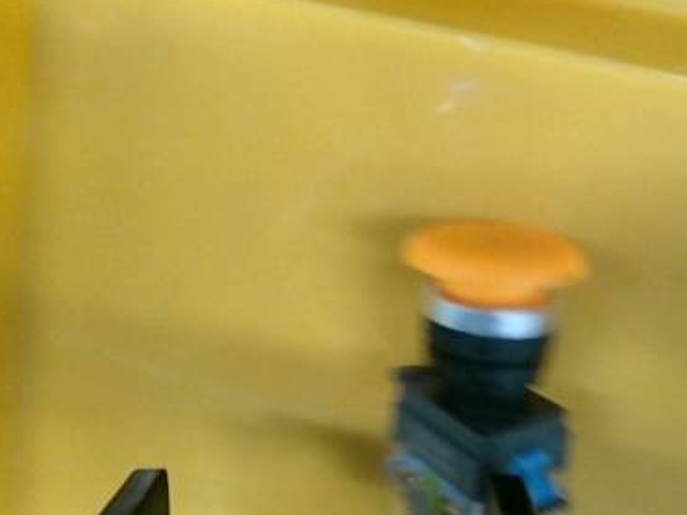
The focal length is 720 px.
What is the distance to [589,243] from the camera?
17.5cm

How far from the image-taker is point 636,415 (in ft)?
0.607

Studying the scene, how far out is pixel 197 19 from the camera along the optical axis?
17.9cm

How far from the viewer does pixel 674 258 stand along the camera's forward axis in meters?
0.172

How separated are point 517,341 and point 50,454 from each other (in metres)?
0.150

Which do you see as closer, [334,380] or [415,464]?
[415,464]

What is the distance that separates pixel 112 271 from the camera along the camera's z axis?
0.203 metres

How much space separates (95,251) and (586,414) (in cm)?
14.0

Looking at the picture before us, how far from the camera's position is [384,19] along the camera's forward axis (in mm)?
170

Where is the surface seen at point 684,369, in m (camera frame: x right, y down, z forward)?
(0.087, 0.029, 0.179)

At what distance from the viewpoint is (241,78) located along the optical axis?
7.12 inches

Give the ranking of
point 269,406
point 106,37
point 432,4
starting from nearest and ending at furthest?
point 432,4, point 106,37, point 269,406

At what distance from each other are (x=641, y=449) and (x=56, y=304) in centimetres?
16.7

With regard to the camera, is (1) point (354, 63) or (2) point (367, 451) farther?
(2) point (367, 451)

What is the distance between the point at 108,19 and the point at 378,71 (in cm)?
7.0

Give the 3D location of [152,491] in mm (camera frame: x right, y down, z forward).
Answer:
(-38, 47, 147)

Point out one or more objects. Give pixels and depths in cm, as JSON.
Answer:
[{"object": "yellow button", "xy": [484, 401], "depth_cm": 16.3}]

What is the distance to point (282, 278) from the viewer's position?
0.194 metres
